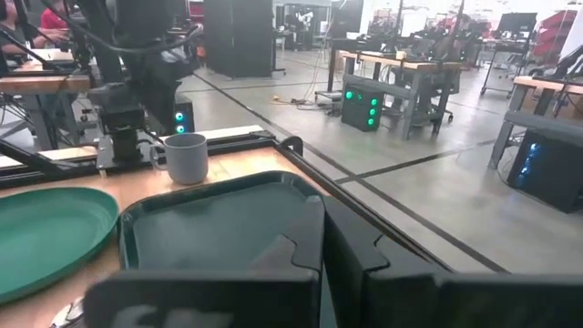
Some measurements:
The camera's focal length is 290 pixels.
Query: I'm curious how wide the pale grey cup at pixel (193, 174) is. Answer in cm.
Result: 11.0 centimeters
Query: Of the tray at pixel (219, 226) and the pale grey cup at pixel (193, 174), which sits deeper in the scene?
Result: the pale grey cup
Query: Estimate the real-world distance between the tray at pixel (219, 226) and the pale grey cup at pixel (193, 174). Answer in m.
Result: 0.173 meters
